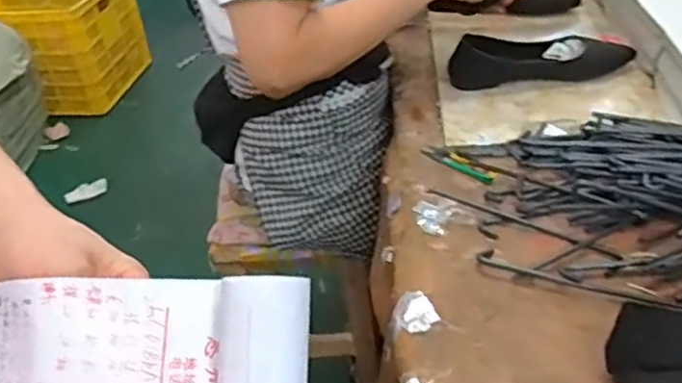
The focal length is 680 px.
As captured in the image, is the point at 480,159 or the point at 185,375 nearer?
the point at 185,375

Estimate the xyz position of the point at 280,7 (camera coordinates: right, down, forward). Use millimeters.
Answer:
(-67, -205, 752)

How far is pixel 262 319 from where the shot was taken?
29.0 cm

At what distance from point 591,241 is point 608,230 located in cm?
2.6

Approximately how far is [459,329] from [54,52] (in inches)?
81.23

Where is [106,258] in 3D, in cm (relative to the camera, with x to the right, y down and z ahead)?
(-12.1, 3.5, 35.2)

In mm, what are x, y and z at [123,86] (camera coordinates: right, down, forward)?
(-798, -388, 2492)

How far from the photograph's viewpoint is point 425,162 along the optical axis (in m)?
0.815

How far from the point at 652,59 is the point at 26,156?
6.309 feet

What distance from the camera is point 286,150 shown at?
930mm

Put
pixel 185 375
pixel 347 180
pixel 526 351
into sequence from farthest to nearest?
pixel 347 180 → pixel 526 351 → pixel 185 375

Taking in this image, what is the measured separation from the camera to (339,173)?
937 millimetres

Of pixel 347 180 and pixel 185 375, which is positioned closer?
pixel 185 375

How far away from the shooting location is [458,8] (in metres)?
1.154

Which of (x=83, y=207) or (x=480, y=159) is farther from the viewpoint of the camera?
(x=83, y=207)

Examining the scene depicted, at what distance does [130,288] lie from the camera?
1.030ft

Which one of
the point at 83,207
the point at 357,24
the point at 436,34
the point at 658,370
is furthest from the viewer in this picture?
the point at 83,207

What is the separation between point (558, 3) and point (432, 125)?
0.405 m

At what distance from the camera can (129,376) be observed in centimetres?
30.5

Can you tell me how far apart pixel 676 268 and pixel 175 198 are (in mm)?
1726

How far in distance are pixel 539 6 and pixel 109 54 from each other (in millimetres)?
1752

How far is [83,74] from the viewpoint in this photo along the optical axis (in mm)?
2333

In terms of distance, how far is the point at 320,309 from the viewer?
1127 millimetres
